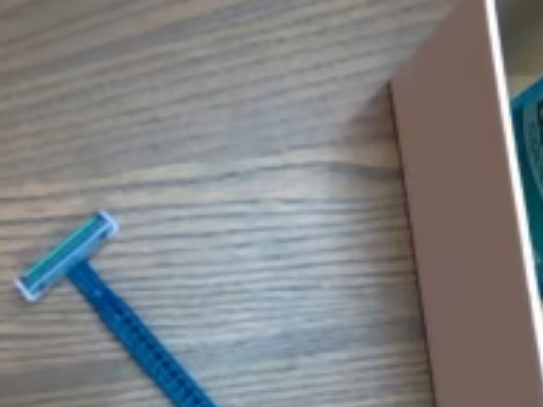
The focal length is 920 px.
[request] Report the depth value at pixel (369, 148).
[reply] Pixel (369, 148) sits 385mm from the camera.
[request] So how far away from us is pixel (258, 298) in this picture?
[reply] The z-distance from the camera to pixel (258, 298) is 365mm.
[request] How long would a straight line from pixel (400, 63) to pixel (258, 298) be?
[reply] Measured point to point, pixel (400, 63) and pixel (258, 298) are 117mm apart.
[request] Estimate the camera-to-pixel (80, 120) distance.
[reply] The depth of pixel (80, 120) is 368mm.
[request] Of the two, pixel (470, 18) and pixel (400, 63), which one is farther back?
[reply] For pixel (470, 18) versus pixel (400, 63), the deeper object is pixel (400, 63).
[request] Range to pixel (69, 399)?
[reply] Relative to the camera, pixel (69, 399) sits at a depth of 345mm.
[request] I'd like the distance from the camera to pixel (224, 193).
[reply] Looking through the camera, pixel (224, 193) is about 372mm away.
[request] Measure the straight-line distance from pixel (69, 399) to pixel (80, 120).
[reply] Between pixel (69, 399) and pixel (80, 120), the distance is 111mm.
